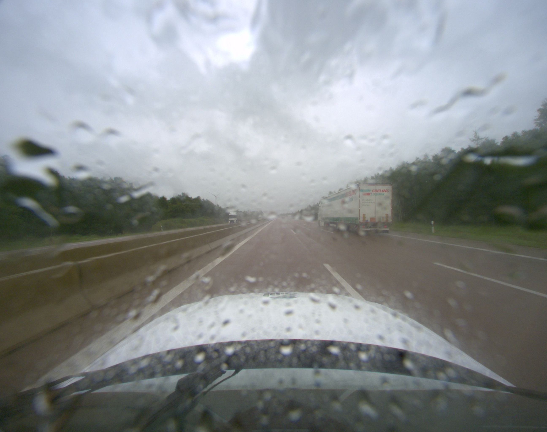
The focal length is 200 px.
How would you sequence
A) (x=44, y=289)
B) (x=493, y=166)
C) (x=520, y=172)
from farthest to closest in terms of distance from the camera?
(x=493, y=166) → (x=520, y=172) → (x=44, y=289)

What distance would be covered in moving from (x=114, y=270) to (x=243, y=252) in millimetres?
5239

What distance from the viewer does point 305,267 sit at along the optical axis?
6.05 meters

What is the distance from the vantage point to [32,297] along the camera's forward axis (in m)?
2.69

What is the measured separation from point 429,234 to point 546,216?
54.6 ft

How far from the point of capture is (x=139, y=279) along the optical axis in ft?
15.1

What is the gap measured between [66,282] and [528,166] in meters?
35.2

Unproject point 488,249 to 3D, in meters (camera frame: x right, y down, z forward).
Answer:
(9.18, 1.47, 8.92)

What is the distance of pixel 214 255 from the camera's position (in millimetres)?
8165

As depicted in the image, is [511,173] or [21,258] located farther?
[511,173]

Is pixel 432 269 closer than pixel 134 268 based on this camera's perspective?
No

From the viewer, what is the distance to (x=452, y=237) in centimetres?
1381

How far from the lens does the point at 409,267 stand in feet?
19.7

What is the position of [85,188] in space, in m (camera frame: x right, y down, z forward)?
(-44.89, -6.03, 47.88)

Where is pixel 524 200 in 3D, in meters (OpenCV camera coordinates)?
(28.40, -1.65, 23.54)

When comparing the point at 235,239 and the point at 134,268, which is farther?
the point at 235,239

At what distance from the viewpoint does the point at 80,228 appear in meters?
47.2

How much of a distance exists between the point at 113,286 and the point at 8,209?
14.0 metres

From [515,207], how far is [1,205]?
44.4m

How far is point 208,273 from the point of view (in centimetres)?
563

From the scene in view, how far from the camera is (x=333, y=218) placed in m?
22.7

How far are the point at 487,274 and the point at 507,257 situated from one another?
3120 millimetres

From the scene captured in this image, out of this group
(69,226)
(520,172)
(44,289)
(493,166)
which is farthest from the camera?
(69,226)
